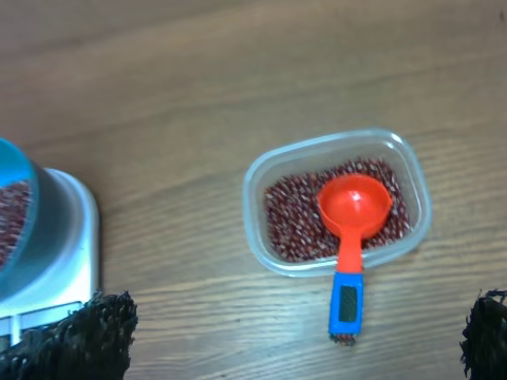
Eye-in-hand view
The bright orange-red plastic scoop at 353,196 and the blue bowl at 1,167, which one is more close to the robot fingers?
The nearer one: the bright orange-red plastic scoop.
